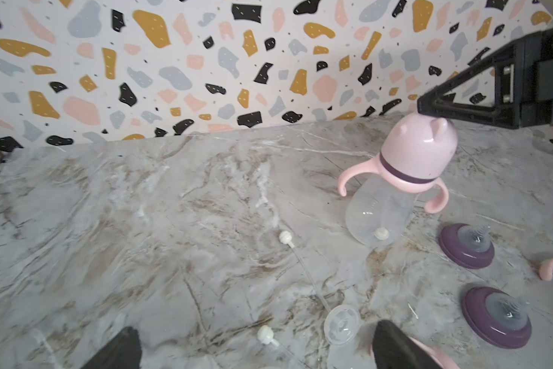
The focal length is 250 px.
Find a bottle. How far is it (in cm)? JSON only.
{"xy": [410, 162], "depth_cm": 26.2}
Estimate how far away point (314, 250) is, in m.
0.373
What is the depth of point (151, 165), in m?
0.482
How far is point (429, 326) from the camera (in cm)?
30.9
